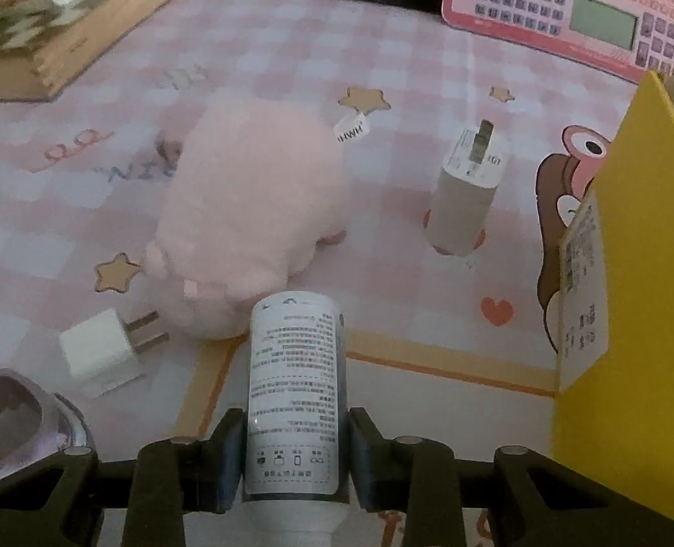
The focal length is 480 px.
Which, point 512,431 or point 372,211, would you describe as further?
point 372,211

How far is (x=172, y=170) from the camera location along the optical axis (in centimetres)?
27.5

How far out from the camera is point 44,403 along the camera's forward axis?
0.117 metres

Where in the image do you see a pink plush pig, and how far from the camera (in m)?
(251, 211), 0.175 m

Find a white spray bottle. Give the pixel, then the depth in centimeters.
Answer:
[296,386], 13.0 centimeters

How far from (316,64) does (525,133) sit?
165 millimetres

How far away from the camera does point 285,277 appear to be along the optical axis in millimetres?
187

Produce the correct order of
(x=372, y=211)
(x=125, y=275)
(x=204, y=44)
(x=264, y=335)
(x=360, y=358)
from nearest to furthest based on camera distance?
(x=264, y=335) → (x=360, y=358) → (x=125, y=275) → (x=372, y=211) → (x=204, y=44)

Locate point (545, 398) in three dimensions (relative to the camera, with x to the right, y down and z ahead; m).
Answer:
(0.095, 0.055, 0.198)

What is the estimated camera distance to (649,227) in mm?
145

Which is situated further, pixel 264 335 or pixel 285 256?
pixel 285 256

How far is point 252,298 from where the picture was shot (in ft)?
0.576

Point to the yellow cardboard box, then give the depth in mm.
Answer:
(664, 289), 126 mm

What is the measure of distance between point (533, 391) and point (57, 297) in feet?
0.780

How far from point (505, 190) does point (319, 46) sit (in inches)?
7.92

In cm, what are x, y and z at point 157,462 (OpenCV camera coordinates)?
(-3.3, 3.5, 8.1)

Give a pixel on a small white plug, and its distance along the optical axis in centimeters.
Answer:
(106, 350), 17.6 centimeters

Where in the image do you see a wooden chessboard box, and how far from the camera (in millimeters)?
[70, 40], 324 millimeters

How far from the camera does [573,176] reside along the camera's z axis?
0.288 m

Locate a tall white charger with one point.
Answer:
[467,198]

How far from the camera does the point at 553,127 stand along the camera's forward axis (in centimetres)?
32.0

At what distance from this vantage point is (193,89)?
32.9cm

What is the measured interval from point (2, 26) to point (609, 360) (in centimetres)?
53.4
